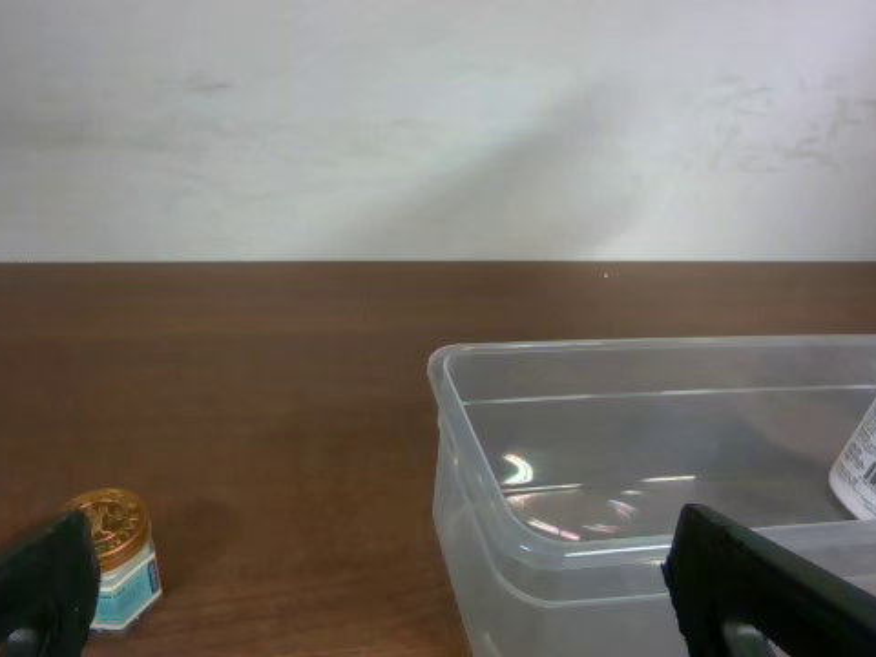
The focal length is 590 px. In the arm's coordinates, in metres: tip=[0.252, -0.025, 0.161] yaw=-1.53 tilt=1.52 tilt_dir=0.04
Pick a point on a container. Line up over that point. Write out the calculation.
Container: at (603, 431)
Going straight down, the gripper lands: below the picture
Gap right in the picture ≈ 0.131 m
Gap up in the picture ≈ 0.197 m
Picture right, in the arm's axes = (cos(yaw), sin(yaw)) = (cos(-1.53), sin(-1.53)) = (0.041, -0.999)
Picture up, in the arm's axes = (-sin(yaw), cos(yaw)) = (0.999, 0.041)
Move = gap right * picture right + gap up * picture up = 0.131 * (0.041, -0.999) + 0.197 * (0.999, 0.041) = (0.202, -0.123) m
Target = tip + move = (0.252, -0.025) + (0.202, -0.123) = (0.454, -0.148) m
Length of the move = sqrt(0.202^2 + (-0.123)^2) = 0.237 m
Lined up to begin with (within 0.02 m)? 0.237 >= 0.02, so no
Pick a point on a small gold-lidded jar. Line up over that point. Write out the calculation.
Small gold-lidded jar: at (114, 508)
Going straight down, the gripper lands: below the picture
Gap right in the picture ≈ -0.106 m
Gap up in the picture ≈ 0.113 m
Picture right, in the arm's axes = (cos(yaw), sin(yaw)) = (cos(-1.53), sin(-1.53)) = (0.041, -0.999)
Picture up, in the arm's axes = (-sin(yaw), cos(yaw)) = (0.999, 0.041)
Move = gap right * picture right + gap up * picture up = -0.106 * (0.041, -0.999) + 0.113 * (0.999, 0.041) = (0.109, 0.111) m
Target = tip + move = (0.252, -0.025) + (0.109, 0.111) = (0.361, 0.086) m
Length of the move = sqrt(0.109^2 + 0.111^2) = 0.156 m
Lined up to begin with (within 0.02 m)? 0.156 >= 0.02, so no
